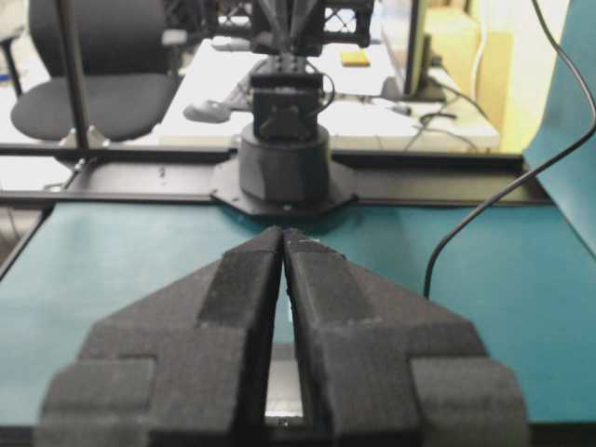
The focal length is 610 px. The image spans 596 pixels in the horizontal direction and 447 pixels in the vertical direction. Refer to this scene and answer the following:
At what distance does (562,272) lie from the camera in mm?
697

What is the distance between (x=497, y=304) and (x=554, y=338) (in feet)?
0.209

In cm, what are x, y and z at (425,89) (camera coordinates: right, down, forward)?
(27.9, -29.7, 128.5)

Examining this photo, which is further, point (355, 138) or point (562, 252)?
point (355, 138)

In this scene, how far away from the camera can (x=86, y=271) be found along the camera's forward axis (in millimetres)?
627

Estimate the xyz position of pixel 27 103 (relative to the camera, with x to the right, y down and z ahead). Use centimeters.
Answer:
(-78.2, -36.9, 177.1)

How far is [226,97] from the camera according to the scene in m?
1.148

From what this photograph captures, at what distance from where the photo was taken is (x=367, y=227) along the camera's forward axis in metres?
0.729

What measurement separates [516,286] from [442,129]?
49.8cm

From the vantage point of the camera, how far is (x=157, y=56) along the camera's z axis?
190.0cm

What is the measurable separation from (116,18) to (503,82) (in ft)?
3.945

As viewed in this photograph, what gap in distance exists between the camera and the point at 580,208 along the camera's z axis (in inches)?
26.64

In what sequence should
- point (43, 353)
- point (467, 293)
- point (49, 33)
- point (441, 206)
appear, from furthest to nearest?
1. point (49, 33)
2. point (441, 206)
3. point (467, 293)
4. point (43, 353)

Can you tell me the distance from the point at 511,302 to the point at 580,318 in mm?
70

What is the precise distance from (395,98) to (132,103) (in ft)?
2.735

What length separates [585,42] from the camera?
625 mm

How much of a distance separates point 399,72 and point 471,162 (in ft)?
1.364

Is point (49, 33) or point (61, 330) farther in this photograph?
point (49, 33)

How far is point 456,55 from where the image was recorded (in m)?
1.870

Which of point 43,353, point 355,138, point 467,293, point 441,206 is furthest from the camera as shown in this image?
point 355,138

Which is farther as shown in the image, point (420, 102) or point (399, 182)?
point (420, 102)

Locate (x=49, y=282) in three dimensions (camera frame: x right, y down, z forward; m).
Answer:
(-0.245, 0.053, 0.606)

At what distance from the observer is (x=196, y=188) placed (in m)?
0.802
